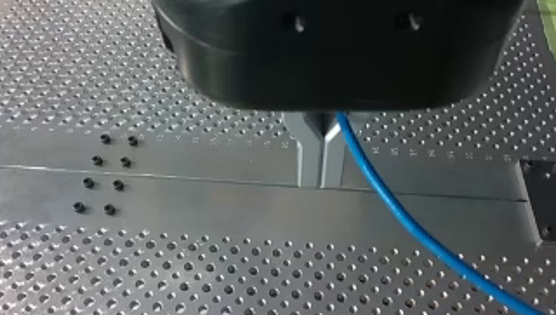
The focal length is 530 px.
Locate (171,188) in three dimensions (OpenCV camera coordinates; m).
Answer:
(-0.109, 0.032, 0.539)

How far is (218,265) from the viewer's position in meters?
0.48

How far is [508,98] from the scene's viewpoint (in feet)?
2.06

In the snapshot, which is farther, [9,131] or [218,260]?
[9,131]

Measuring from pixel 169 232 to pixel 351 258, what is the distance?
175mm

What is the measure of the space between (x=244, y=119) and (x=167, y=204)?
0.454 feet

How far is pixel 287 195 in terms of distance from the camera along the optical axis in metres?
0.54

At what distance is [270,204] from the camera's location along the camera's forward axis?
0.53 m

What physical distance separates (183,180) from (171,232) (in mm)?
64

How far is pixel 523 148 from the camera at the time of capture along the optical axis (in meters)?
0.58

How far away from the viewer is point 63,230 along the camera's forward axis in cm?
50.7

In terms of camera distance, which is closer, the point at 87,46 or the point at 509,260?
the point at 509,260

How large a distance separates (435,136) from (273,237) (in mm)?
222

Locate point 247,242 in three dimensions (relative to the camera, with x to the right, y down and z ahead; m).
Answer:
(-0.029, 0.081, 0.504)

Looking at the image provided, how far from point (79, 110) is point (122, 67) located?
0.08m

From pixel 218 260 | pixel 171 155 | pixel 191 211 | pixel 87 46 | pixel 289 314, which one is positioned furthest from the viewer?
pixel 87 46

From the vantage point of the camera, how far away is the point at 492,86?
25.28 inches

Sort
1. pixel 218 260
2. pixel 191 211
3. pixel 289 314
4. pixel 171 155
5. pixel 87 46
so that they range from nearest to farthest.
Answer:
pixel 289 314
pixel 218 260
pixel 191 211
pixel 171 155
pixel 87 46

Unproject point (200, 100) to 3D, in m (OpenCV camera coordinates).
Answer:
(-0.091, -0.068, 0.623)

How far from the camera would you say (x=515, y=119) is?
0.61 meters

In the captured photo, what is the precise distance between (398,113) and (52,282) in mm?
401

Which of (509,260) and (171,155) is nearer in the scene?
(509,260)

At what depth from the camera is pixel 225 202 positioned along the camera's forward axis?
1.736ft
